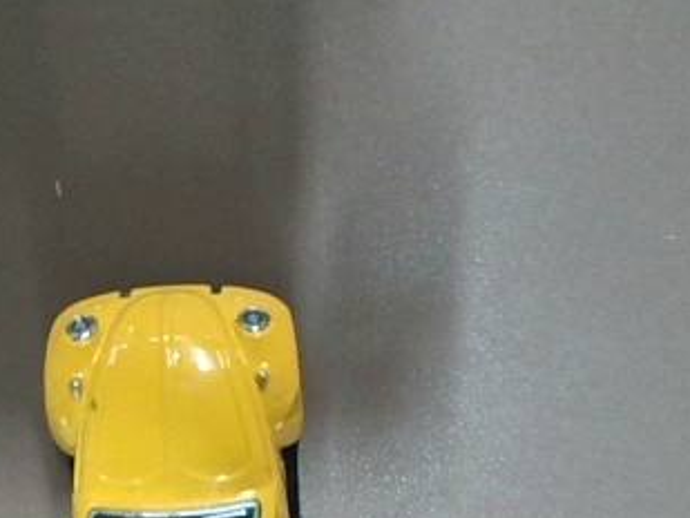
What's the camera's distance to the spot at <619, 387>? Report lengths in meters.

0.173 meters

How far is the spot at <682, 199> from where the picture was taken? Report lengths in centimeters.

16.7 centimeters

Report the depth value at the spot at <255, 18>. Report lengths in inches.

6.1 inches

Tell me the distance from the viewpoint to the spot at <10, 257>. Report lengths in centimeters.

16.0 centimeters

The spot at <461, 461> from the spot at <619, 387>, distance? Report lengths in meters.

0.033 meters

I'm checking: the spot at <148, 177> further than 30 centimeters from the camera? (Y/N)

N

